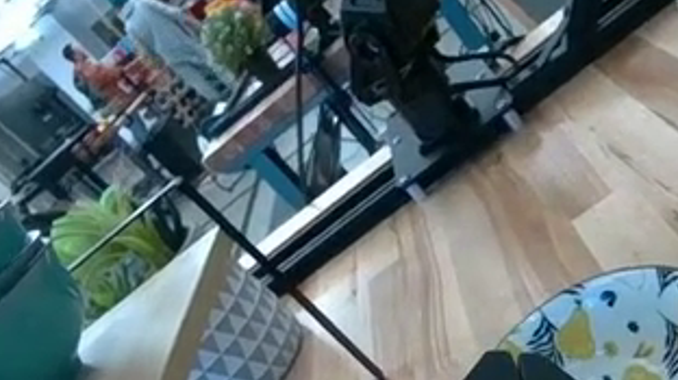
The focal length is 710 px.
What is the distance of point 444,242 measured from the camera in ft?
1.777

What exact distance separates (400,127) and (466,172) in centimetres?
12.2

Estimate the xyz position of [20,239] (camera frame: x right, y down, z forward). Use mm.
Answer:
(-147, 25, 358)

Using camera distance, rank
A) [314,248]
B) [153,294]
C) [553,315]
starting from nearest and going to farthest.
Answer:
[553,315] < [153,294] < [314,248]

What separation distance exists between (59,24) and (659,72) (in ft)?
14.702

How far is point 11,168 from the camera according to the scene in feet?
14.567

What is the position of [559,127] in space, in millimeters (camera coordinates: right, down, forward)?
(177, -51, 553)

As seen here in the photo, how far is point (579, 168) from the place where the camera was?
481 mm

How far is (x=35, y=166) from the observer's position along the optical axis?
445.1 centimetres

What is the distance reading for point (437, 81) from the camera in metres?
0.626

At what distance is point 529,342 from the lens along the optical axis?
11.68 inches

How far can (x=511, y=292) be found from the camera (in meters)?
0.425

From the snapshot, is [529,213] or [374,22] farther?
[374,22]

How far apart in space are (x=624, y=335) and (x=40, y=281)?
271 mm

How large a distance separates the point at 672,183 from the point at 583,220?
60 mm

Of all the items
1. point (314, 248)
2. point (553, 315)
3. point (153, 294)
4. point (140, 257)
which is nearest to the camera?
point (553, 315)

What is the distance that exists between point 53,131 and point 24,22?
2.018 ft

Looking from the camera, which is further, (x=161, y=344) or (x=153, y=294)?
(x=153, y=294)

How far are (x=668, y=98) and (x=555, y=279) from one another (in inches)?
6.58

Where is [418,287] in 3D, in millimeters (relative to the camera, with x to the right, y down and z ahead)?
(59, 72, 514)

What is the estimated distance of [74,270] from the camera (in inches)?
21.27

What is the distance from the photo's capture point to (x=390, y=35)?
58.5 centimetres
